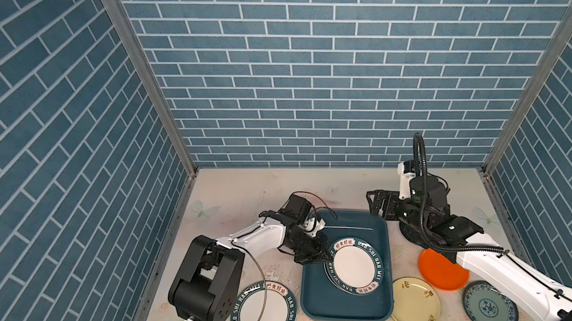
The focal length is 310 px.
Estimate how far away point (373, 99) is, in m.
1.044
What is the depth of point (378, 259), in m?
0.961
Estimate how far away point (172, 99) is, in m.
1.054
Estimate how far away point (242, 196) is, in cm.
116.3
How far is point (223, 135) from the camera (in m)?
1.168
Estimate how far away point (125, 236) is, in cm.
87.2
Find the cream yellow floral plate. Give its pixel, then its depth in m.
(417, 304), 0.890 m
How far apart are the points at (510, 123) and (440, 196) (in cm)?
70.0
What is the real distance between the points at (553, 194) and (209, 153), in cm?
119.3
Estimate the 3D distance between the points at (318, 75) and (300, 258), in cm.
56.7
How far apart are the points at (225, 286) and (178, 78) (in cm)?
78.6
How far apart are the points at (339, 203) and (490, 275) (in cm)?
66.8
